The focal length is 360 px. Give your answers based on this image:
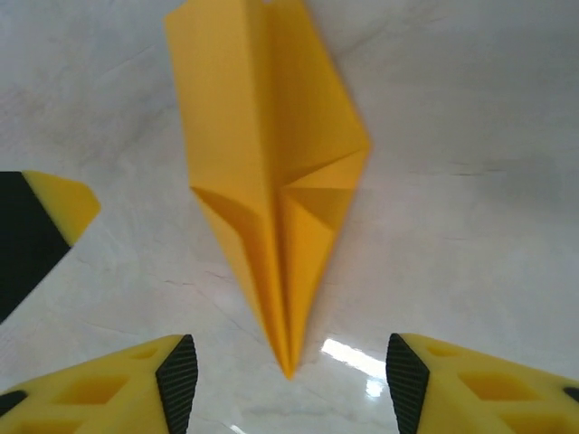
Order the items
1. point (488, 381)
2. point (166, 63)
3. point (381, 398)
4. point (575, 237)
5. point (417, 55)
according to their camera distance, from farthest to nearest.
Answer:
point (166, 63)
point (381, 398)
point (417, 55)
point (575, 237)
point (488, 381)

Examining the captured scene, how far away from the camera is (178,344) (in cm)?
8.5

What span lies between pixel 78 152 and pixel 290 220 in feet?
0.708

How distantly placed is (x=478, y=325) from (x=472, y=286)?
17 millimetres

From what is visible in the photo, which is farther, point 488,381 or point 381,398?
point 381,398

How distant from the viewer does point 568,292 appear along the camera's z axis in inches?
5.17

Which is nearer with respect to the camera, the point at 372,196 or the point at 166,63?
the point at 372,196

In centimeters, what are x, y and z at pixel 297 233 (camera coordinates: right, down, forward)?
(0.6, 0.8, 17.9)

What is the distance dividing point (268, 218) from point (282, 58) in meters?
0.083

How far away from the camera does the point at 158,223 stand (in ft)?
0.811

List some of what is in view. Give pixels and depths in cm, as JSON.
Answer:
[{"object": "paper plane", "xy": [271, 171], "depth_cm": 18.2}]

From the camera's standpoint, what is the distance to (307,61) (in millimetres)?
177

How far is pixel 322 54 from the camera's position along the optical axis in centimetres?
17.4

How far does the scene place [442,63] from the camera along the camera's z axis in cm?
14.7

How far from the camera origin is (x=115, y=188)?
27.0 centimetres

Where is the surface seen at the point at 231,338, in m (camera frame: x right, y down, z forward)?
(-0.034, 0.075, 0.220)

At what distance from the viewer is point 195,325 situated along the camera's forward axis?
236 mm

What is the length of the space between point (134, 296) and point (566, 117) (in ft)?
0.903
